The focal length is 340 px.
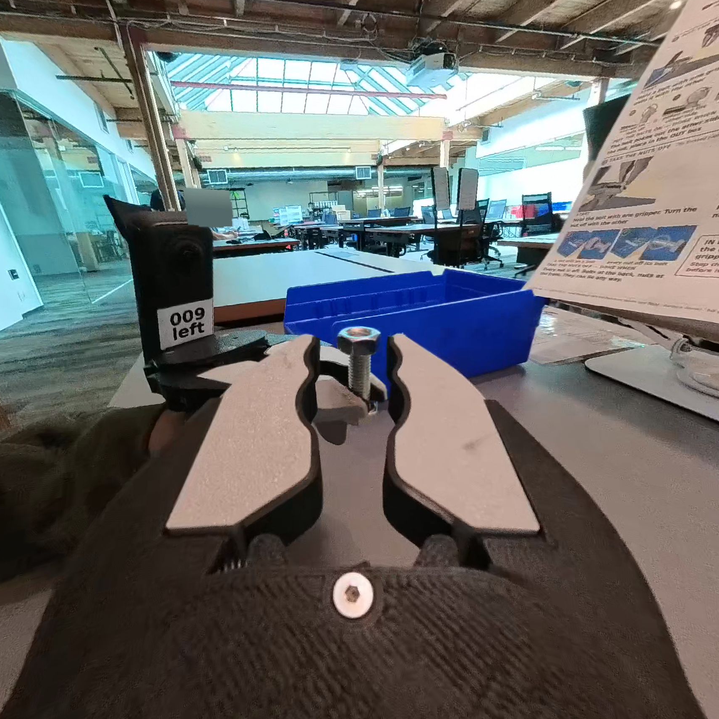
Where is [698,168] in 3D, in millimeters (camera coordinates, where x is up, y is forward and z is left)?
(176, 319, -312)

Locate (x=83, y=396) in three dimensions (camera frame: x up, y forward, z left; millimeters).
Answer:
(-231, 2063, 1715)

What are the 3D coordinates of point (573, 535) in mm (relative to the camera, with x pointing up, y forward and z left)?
(-32, 63, -39)

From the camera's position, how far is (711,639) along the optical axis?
0.535 feet

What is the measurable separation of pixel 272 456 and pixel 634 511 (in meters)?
0.27

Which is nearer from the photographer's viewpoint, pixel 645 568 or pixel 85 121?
pixel 645 568

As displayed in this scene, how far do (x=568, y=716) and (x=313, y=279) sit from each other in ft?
3.02

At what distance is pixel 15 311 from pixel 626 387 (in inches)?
213.98

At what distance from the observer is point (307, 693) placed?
4.1 cm

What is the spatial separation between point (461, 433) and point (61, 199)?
6.14 metres

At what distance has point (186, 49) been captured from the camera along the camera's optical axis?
3878 mm

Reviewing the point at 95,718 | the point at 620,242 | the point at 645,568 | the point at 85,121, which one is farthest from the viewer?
the point at 85,121

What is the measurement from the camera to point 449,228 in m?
3.21

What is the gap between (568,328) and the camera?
0.57 m

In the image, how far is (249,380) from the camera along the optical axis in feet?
0.33

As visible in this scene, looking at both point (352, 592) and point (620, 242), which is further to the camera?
point (620, 242)

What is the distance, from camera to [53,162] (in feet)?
13.98

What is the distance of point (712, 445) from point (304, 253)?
1564 mm

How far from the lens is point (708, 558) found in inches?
7.85

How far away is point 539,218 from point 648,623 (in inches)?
188.02

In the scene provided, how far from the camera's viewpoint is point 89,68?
4.58 metres

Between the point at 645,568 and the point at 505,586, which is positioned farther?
the point at 645,568

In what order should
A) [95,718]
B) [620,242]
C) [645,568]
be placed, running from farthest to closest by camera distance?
1. [620,242]
2. [645,568]
3. [95,718]
